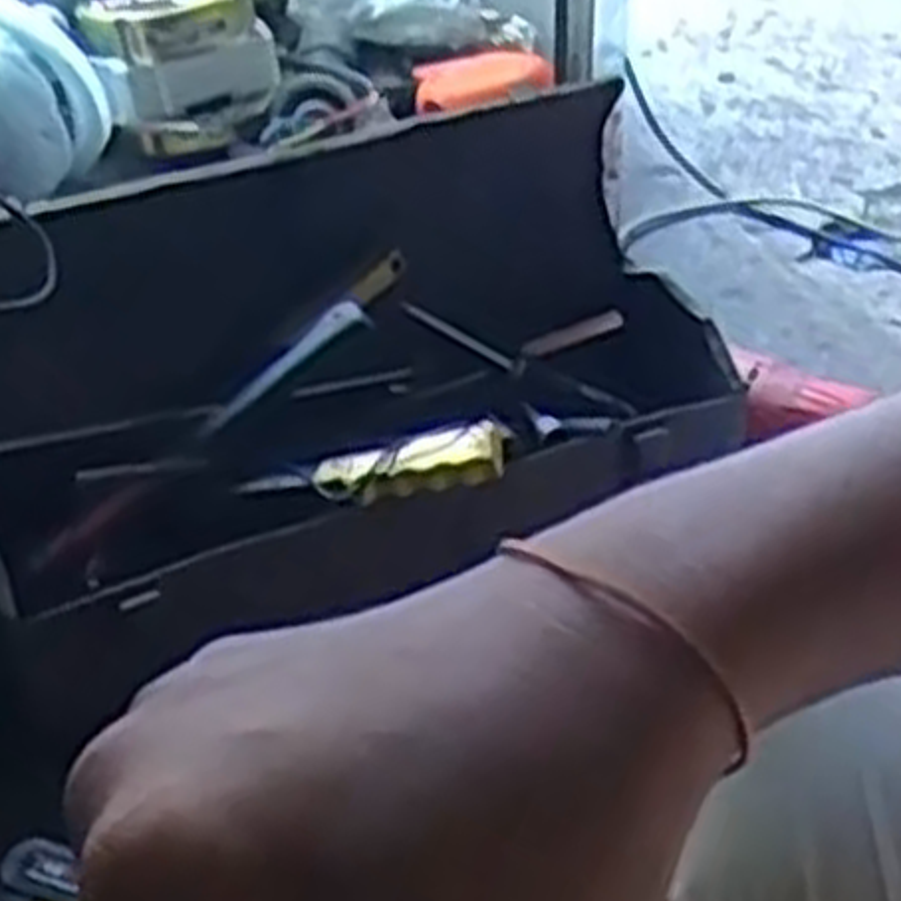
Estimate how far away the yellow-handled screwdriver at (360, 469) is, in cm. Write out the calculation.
Edge pixels: (242, 491), (513, 441)
Physical size parallel to the image plane ≈ 15.6 cm
Size in the image = √((513 - 242)² + (491 - 441)²) = 276 px
Focal length ≈ 1600 px
Depth = focal length × physical size / size in the image = 1600 × 15.6 / 276 = 90.4 cm
